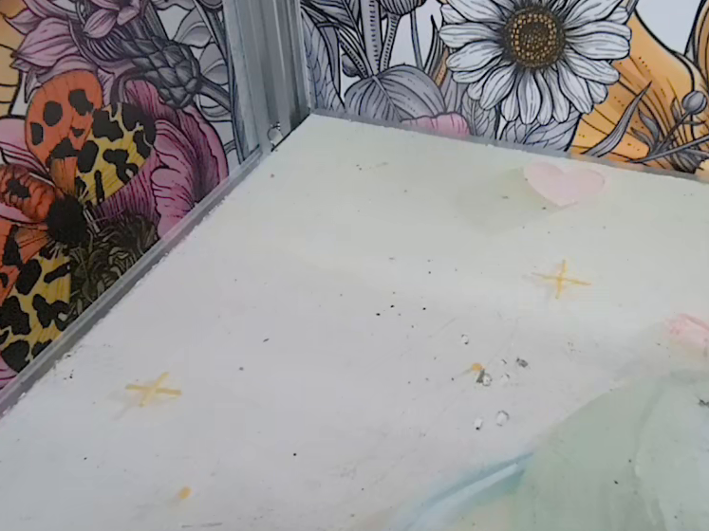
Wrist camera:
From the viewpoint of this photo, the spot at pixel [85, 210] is 15.3 in away.
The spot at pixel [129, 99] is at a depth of 15.9 in.
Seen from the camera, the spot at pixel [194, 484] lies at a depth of 9.7 in.
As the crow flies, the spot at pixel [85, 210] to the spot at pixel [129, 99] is 2.6 in.
